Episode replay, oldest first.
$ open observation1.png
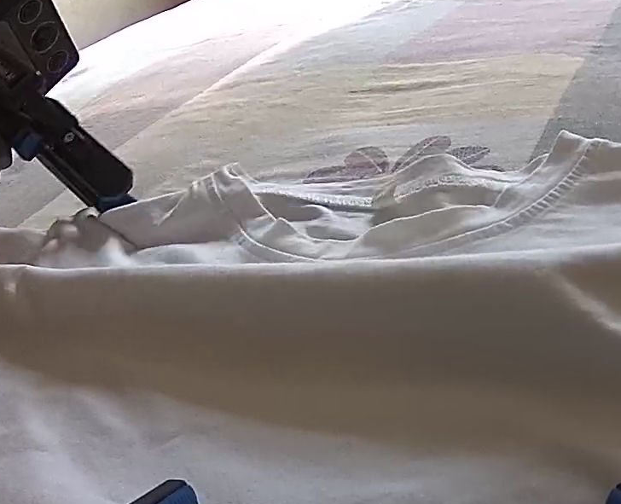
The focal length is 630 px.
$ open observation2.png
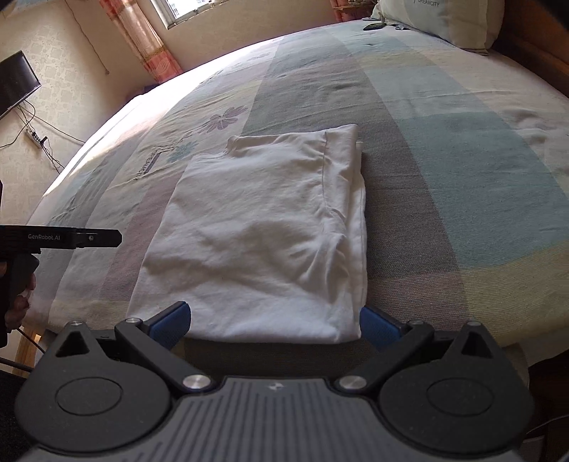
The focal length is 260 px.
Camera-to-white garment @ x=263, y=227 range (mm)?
roughly 235 millimetres
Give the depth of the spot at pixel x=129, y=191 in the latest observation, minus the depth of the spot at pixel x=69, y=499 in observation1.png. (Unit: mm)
263 millimetres
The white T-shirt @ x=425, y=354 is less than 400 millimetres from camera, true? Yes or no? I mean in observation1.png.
yes
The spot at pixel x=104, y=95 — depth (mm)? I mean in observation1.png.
roughly 746 millimetres
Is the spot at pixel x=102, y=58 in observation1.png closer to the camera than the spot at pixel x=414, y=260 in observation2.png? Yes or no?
no
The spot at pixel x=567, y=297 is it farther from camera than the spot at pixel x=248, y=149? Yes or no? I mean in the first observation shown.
no
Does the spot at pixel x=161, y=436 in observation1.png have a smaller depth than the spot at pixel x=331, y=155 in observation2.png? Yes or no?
yes
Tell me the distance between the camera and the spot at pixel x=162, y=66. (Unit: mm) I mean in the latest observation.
roughly 2022 millimetres
